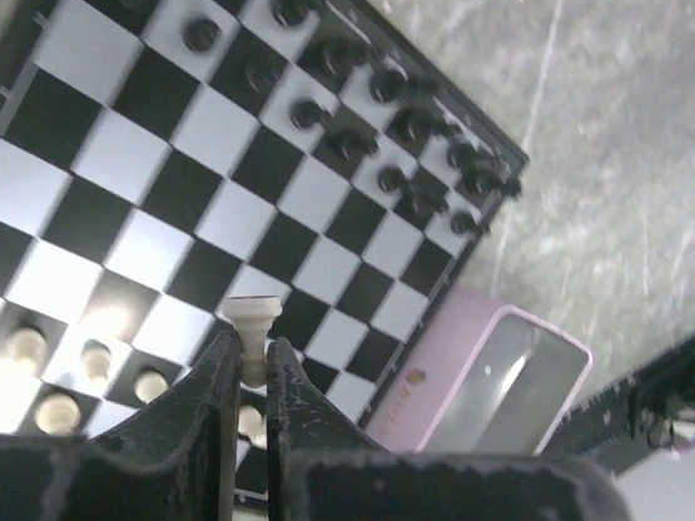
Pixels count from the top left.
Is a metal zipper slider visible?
no
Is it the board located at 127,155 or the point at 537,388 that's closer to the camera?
the board located at 127,155
